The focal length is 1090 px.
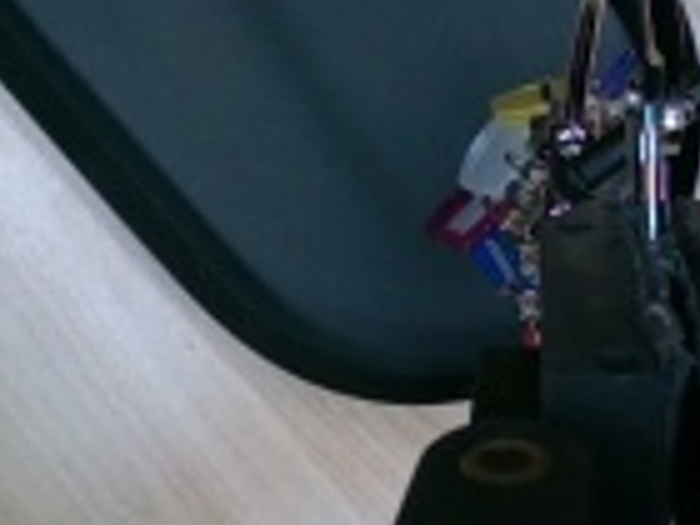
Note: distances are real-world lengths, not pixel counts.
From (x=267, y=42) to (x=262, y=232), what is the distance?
55 millimetres

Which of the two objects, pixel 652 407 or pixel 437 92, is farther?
pixel 437 92

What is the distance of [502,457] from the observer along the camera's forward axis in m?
0.076

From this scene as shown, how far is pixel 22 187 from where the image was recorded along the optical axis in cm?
33.8

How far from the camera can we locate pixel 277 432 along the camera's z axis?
34.1 centimetres

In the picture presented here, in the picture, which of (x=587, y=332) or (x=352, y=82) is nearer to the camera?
(x=587, y=332)

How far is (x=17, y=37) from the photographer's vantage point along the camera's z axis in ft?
1.085

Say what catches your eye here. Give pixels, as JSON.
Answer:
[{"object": "key ring", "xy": [622, 32]}]

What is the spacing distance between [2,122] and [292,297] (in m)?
0.096

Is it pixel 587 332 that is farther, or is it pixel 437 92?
pixel 437 92

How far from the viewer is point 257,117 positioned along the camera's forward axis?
328 millimetres

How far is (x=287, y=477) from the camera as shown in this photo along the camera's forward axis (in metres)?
0.343

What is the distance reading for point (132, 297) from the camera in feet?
1.114

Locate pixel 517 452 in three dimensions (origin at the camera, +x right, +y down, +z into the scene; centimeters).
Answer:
(1.2, 1.3, 7.5)

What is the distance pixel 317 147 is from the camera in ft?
1.073

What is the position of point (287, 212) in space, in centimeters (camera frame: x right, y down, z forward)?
(-1.7, -1.5, 33.1)

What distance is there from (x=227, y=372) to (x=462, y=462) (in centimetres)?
26.9

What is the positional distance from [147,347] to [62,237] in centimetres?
4.0
